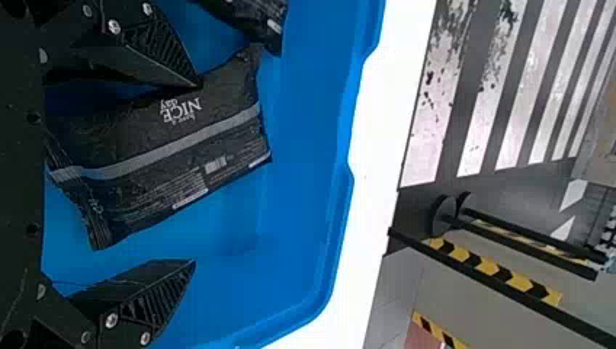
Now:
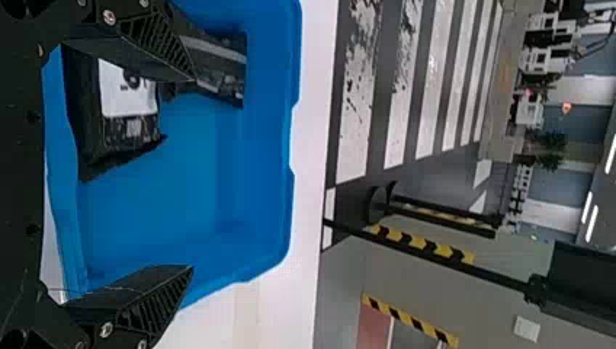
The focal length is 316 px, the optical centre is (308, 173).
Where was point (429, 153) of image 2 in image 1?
[512, 165]
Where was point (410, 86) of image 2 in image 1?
[501, 85]
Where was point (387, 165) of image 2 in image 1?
[461, 172]
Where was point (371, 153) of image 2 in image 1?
[444, 157]
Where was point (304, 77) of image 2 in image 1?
[387, 29]
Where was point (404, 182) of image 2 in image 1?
[478, 194]
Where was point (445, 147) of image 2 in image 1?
[532, 160]
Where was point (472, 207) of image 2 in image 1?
[555, 232]
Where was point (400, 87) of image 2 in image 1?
[488, 86]
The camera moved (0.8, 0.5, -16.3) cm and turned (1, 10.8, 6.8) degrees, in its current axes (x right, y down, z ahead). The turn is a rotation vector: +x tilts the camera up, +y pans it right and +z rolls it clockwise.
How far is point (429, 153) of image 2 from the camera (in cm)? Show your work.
Match in image 1: (512, 165)
Lens distortion: small
Without the rotation = (512, 165) rotated by (-1, -10.8, -6.8) degrees = (434, 152)
Parallax in x = 434 − 429 = 5 px, too small to triangulate
Estimated depth ≈ 355.8 cm
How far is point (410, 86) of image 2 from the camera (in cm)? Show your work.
Match in image 1: (501, 85)
Lens distortion: small
Without the rotation = (501, 85) rotated by (-1, -10.8, -6.8) degrees = (416, 81)
Parallax in x = 416 − 410 = 6 px, too small to triangulate
Estimated depth ≈ 276.6 cm
